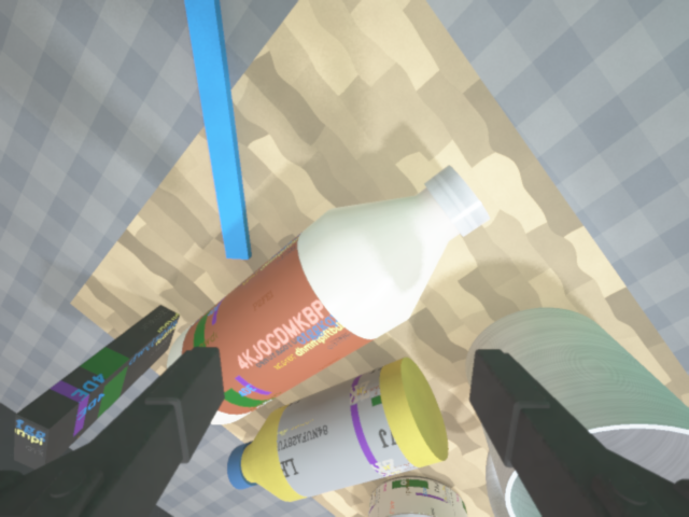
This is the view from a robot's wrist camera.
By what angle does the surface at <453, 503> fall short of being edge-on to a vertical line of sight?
1°
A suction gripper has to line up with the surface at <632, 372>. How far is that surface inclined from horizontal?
90°
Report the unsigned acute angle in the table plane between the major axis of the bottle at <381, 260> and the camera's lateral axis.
41°
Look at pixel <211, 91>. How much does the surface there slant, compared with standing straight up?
90°
